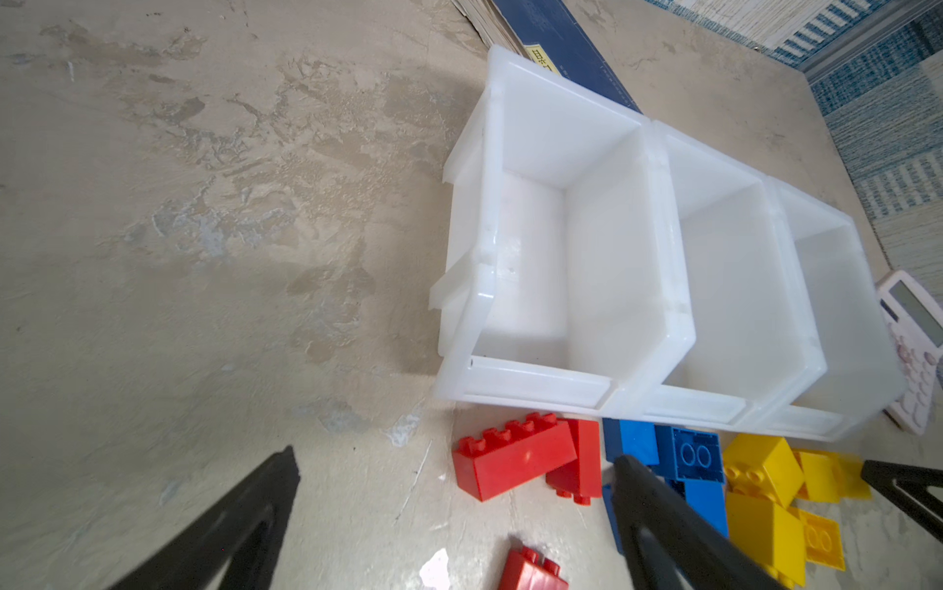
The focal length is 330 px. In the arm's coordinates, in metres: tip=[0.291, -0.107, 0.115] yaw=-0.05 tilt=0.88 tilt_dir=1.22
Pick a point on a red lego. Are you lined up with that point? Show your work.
Red lego: at (515, 453)
Where the gripper would land if it went straight down: (390, 451)
Error right in the picture ≈ 0.062 m
Error up in the picture ≈ -0.001 m
Picture right, in the arm's axes = (cos(yaw), sin(yaw)) = (cos(-0.05), sin(-0.05)) = (0.999, -0.050)
Picture up, in the arm's axes = (-sin(yaw), cos(yaw)) = (0.050, 0.999)
Move = error right · picture right + error up · picture up = 0.062 · (0.999, -0.050) + (-0.001) · (0.050, 0.999) = (0.062, -0.004) m
Goal = tip + move = (0.291, -0.107) + (0.062, -0.004) = (0.353, -0.111) m
Length of the move = √(0.062² + (-0.004)²) = 0.062 m
Lined up (within 0.02 m)? 0.062 ≥ 0.02, so no
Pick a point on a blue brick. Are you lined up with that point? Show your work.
Blue brick: at (630, 437)
Where the gripper would land if it went straight down: (390, 451)
Error right in the picture ≈ 0.161 m
Error up in the picture ≈ 0.004 m
Picture right, in the arm's axes = (cos(yaw), sin(yaw)) = (cos(-0.05), sin(-0.05)) = (0.999, -0.050)
Picture up, in the arm's axes = (-sin(yaw), cos(yaw)) = (0.050, 0.999)
Move = error right · picture right + error up · picture up = 0.161 · (0.999, -0.050) + 0.004 · (0.050, 0.999) = (0.161, -0.004) m
Goal = tip + move = (0.291, -0.107) + (0.161, -0.004) = (0.452, -0.111) m
Length of the move = √(0.161² + (-0.004)²) = 0.161 m
Lined up (within 0.02 m)? 0.161 ≥ 0.02, so no
